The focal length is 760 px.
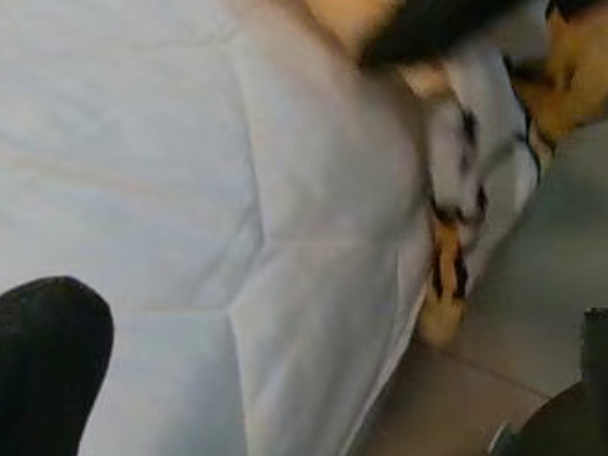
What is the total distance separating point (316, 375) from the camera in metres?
0.292

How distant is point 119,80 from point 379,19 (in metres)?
0.107

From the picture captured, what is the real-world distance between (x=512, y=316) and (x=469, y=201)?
1.958 feet

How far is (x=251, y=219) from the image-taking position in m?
0.291

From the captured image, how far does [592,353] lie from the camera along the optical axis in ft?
0.325

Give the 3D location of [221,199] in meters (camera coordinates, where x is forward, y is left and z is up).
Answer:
(0.289, 0.032, 0.011)

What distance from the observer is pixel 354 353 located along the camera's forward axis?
0.317 meters

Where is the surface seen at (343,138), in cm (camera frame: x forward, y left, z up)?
(32.4, -1.7, 3.8)

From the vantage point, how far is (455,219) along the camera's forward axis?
1.245 feet

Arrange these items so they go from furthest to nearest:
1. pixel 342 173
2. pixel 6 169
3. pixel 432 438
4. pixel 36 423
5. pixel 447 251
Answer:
1. pixel 432 438
2. pixel 447 251
3. pixel 342 173
4. pixel 6 169
5. pixel 36 423

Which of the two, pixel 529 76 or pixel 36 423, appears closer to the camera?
pixel 36 423

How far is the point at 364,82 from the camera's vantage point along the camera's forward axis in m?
0.337

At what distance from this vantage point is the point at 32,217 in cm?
26.4

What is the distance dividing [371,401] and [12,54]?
212mm

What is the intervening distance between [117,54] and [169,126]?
40 millimetres

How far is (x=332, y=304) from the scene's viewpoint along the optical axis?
30.4 centimetres

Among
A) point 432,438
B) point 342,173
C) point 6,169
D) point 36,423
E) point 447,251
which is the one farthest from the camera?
point 432,438

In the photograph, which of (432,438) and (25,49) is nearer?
(25,49)

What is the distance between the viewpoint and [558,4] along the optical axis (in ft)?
0.957

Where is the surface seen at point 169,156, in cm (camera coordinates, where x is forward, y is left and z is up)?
(28.9, 5.2, 2.7)

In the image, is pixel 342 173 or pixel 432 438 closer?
pixel 342 173

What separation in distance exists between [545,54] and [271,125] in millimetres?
162

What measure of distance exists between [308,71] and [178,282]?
0.113 metres
